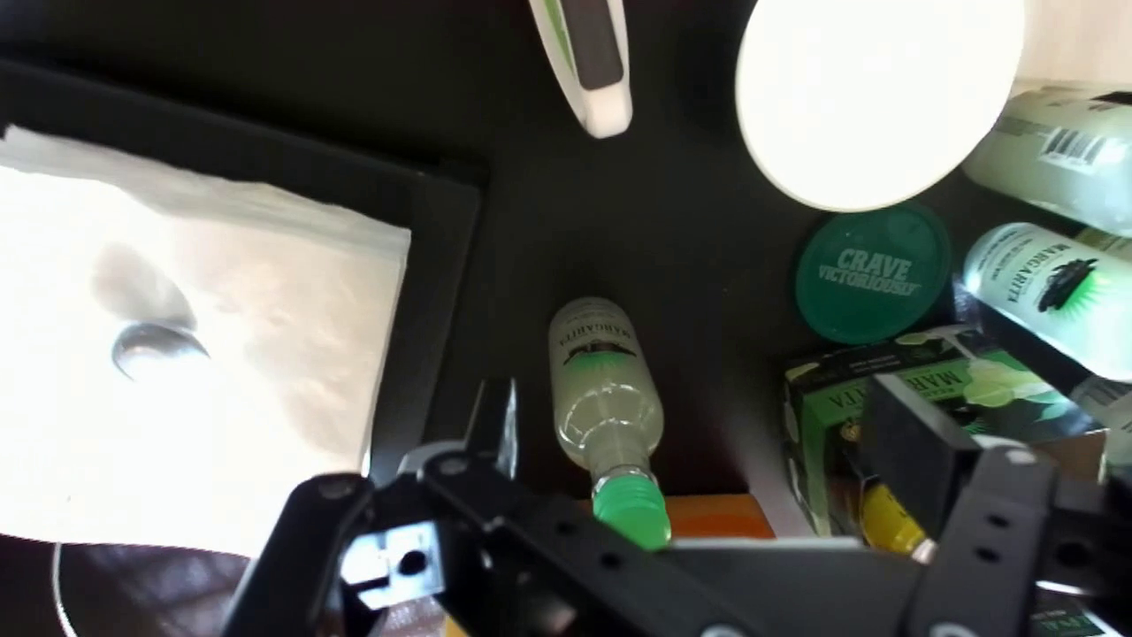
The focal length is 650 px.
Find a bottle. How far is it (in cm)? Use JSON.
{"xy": [605, 379], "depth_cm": 27.7}
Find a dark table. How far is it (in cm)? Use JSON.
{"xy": [708, 264], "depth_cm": 35.8}
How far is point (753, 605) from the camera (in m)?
0.083
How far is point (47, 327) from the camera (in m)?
0.256
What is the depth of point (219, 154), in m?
0.282
